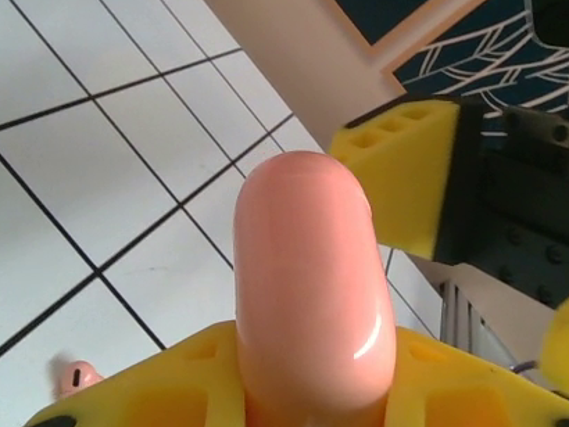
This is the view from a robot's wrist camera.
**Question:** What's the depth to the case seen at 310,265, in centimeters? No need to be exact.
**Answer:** 7 centimeters.

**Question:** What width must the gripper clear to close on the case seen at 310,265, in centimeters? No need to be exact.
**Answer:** 2 centimeters.

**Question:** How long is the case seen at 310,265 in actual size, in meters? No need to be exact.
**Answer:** 0.04 meters.

